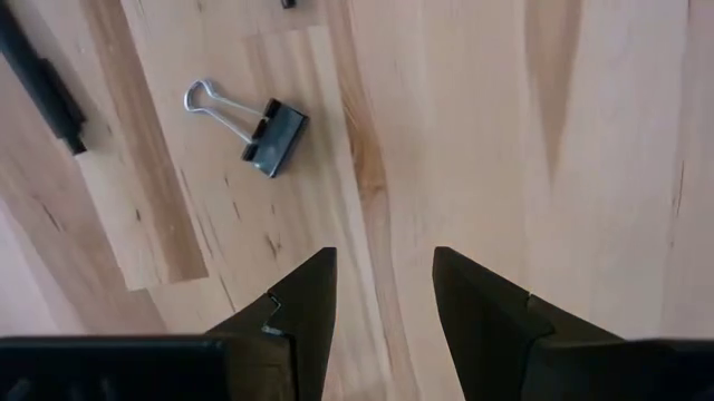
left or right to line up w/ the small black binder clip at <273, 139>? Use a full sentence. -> To line up with the small black binder clip at <273, 139>, the gripper must shift left.
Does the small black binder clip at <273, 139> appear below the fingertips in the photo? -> No.
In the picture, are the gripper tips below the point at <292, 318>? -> No.
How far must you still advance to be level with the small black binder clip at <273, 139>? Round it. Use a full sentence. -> Depth-wise, along the approach, the small black binder clip at <273, 139> lies in front of the fingers by 7 cm.
